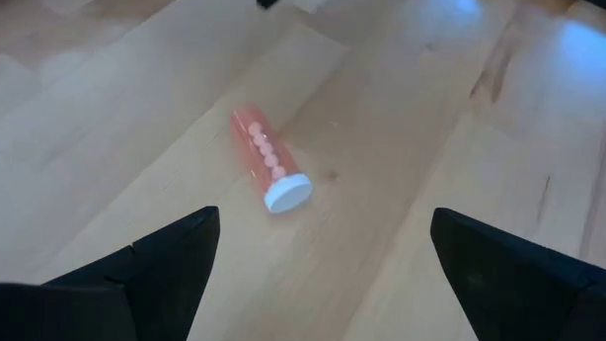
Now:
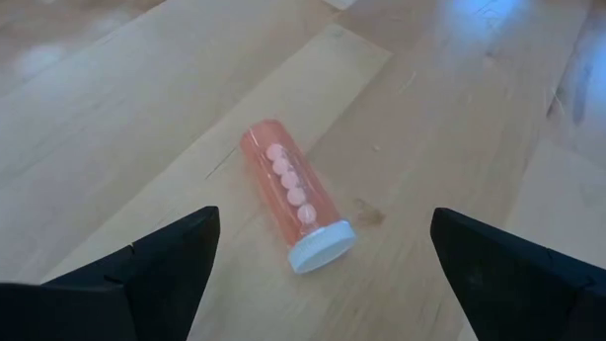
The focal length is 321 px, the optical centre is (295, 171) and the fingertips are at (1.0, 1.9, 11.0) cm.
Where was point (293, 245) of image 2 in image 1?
[267, 192]
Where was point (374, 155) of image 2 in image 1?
[332, 130]
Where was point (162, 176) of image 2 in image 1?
[166, 153]
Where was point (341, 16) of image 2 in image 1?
[308, 18]
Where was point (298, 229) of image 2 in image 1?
[271, 182]
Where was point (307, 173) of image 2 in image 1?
[279, 144]
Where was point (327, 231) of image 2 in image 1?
[292, 182]
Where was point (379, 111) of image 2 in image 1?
[337, 95]
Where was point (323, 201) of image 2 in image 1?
[289, 162]
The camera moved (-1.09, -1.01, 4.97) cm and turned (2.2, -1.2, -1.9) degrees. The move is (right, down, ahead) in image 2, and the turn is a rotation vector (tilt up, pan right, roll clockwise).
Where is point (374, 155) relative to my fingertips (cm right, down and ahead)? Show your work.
In image 1: (332, 130)
Lens distortion: small
With the camera's turn undone = (332, 130) rotated by (-2.2, 1.2, 1.9) degrees = (340, 144)
Parallax in x = 340 - 374 = -34 px
Pixels from centre = 340 - 295 = 45 px
Depth = (focal length * move right - pixels from centre * move ahead) / parallax = (321 * (-1.09) - 45 * 4.97) / (-34) = (-349.89 - 223.65) / (-34) = -573.54 / (-34) = 16.9 cm
Right of the camera = (x - centre x) * depth / focal length = (374 - 295) * 16.9 / 321 = 4.2 cm
Down from the camera = (y - centre y) * depth / focal length = (155 - 171) * 16.9 / 321 = -0.8 cm
Offset = (right, down, depth) - fingertips = (4.2, -0.8, 16.9) - (1.0, 1.9, 11.0) = (3.2, -2.7, 5.9) cm
Would closing now pinch that exact spot? no
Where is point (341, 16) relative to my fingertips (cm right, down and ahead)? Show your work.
In image 1: (308, 18)
Lens distortion: small
With the camera's turn undone = (308, 18) rotated by (-2.2, 1.2, 1.9) degrees = (319, 33)
Parallax in x = 319 - 341 = -22 px
Pixels from centre = 319 - 295 = 24 px
Depth = (focal length * move right - pixels from centre * move ahead) / parallax = (321 * (-1.09) - 24 * 4.97) / (-22) = (-349.89 - 119.28) / (-22) = -469.17 / (-22) = 21.3 cm
Right of the camera = (x - centre x) * depth / focal length = (341 - 295) * 21.3 / 321 = 3.1 cm
Down from the camera = (y - centre y) * depth / focal length = (16 - 171) * 21.3 / 321 = -10.3 cm
Offset = (right, down, depth) - fingertips = (3.1, -10.3, 21.3) - (1.0, 1.9, 11.0) = (2.1, -12.2, 10.3) cm
Would closing now pinch that exact spot? no
